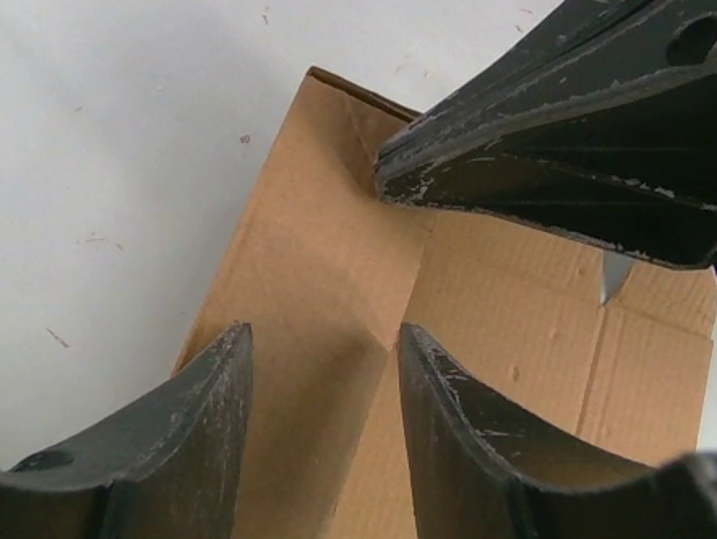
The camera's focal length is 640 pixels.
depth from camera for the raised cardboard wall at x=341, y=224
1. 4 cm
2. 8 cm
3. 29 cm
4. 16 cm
4
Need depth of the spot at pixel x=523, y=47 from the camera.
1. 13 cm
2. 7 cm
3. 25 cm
1
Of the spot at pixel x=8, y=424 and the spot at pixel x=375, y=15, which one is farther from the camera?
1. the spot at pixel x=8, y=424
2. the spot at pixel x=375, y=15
2
